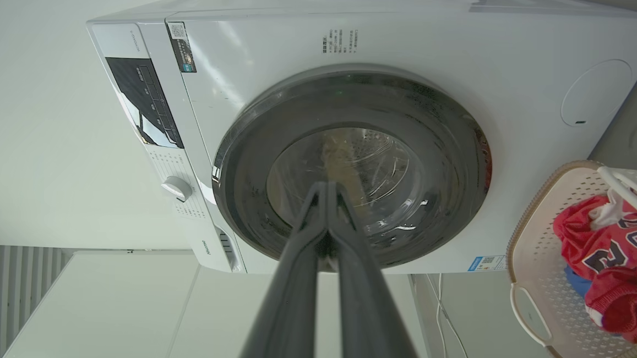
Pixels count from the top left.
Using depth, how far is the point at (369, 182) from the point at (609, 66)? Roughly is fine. 0.41 meters
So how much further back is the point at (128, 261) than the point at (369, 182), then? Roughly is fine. 0.98 meters
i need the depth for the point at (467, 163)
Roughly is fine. 0.43 meters
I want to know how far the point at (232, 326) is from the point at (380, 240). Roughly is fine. 0.93 meters
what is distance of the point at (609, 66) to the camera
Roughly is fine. 0.37 meters
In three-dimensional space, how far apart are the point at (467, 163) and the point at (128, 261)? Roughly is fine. 1.79 meters
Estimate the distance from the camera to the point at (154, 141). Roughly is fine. 0.48 meters
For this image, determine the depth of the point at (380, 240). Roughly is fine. 0.61 meters
